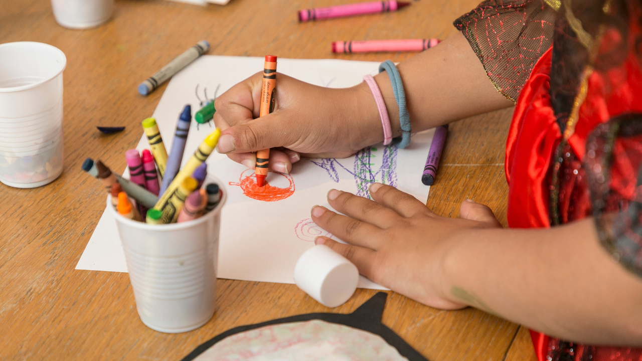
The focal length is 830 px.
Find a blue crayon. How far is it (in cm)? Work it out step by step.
Pixel: (177, 148)
Opposite edges: (164, 193), (188, 104)
Apparent span = √((188 - 164)² + (193 - 104)²) = 92 px
Physical span ≈ 5.3 cm
Depth = focal length × physical span / apparent span = 830 × 5.3 / 92 = 47.8 cm
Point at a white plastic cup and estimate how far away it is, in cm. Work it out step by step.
Pixel: (172, 267)
Opposite edges: (174, 332), (207, 176)
Apparent span = √((207 - 174)² + (332 - 176)²) = 159 px
Physical span ≈ 9.1 cm
Depth = focal length × physical span / apparent span = 830 × 9.1 / 159 = 47.5 cm
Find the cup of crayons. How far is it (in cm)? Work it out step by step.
Pixel: (167, 226)
Opposite edges: (153, 119), (178, 331)
Apparent span = √((178 - 153)² + (331 - 119)²) = 213 px
Physical span ≈ 12.1 cm
Depth = focal length × physical span / apparent span = 830 × 12.1 / 213 = 47.2 cm
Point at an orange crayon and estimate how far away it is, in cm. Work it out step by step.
Pixel: (265, 112)
Opposite edges: (261, 186), (271, 55)
Apparent span = √((271 - 261)² + (186 - 55)²) = 131 px
Physical span ≈ 9.9 cm
Depth = focal length × physical span / apparent span = 830 × 9.9 / 131 = 62.7 cm
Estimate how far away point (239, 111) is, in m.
0.647
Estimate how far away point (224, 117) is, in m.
0.659
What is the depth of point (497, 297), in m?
0.462
